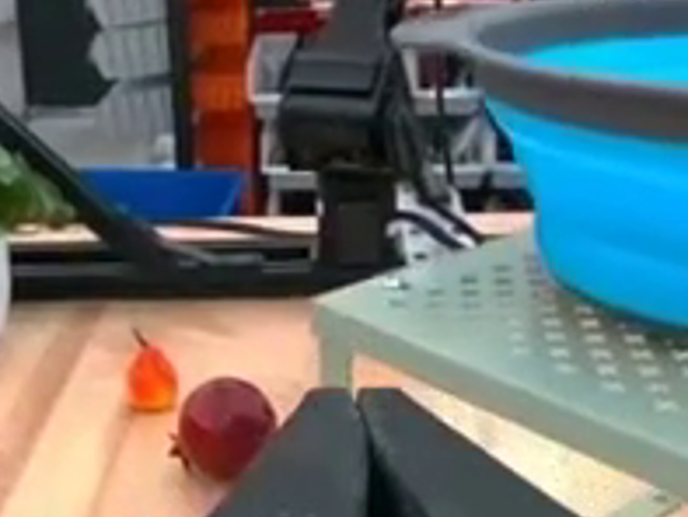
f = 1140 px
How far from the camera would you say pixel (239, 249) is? Approximately 82.7 centimetres.
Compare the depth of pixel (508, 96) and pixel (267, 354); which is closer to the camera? Pixel (508, 96), by the look of it.
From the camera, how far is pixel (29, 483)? Pixel (29, 483) sits about 55.1 centimetres away.
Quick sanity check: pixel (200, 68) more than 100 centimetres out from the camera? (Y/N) Y
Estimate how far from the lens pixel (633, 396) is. 30.2 centimetres, roughly.
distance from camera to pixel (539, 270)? Roughly 39.3 centimetres from the viewpoint.
